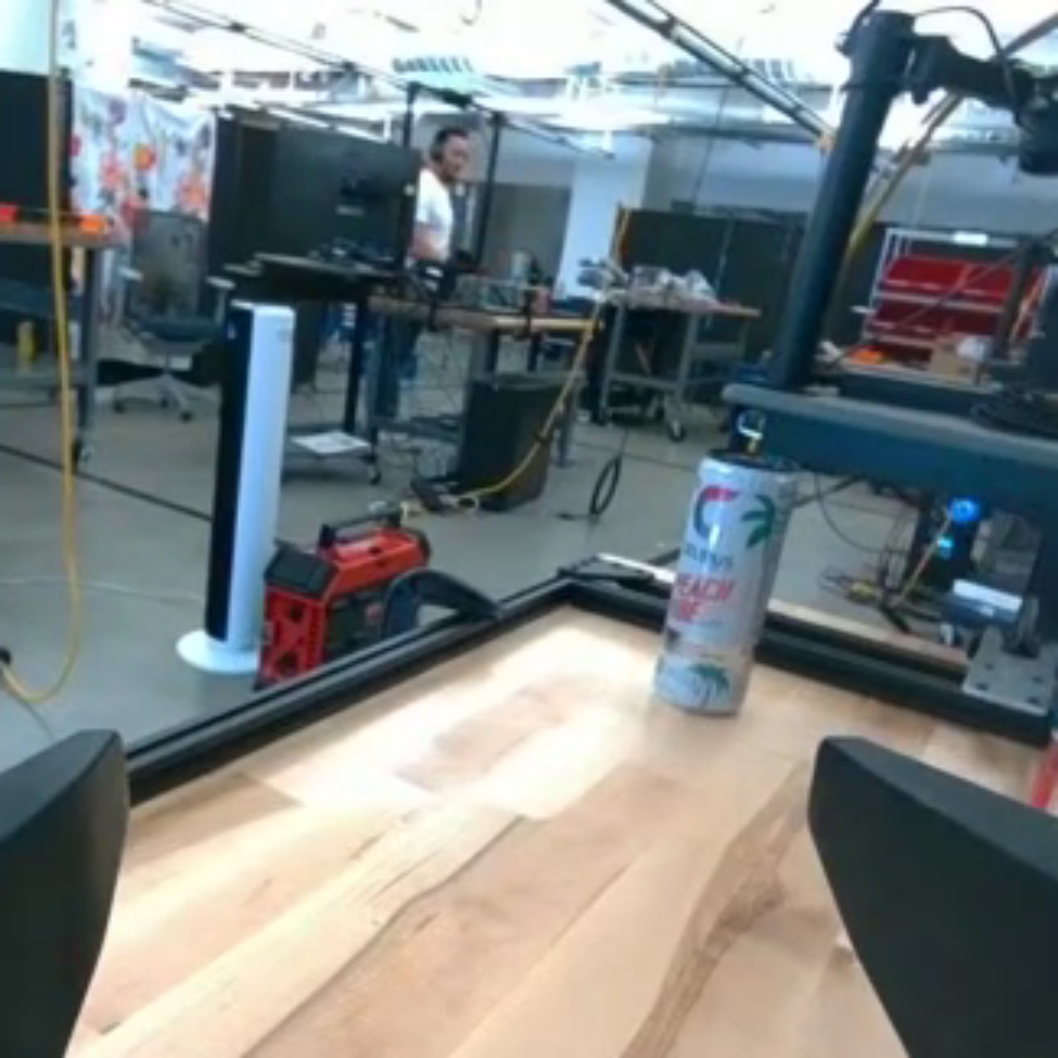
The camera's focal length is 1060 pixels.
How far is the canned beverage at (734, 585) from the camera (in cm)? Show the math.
Real size ≈ 5.6 cm
Endpoints: (679, 571), (771, 595)
Size in the image = √((771 - 679)² + (595 - 571)²) = 95 px
Distance from the camera = focal length · real size / size in the image = 1060 · 5.6 / 95 = 62.5 cm
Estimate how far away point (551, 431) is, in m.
4.49
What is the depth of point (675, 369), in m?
5.16
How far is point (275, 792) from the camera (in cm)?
48.4
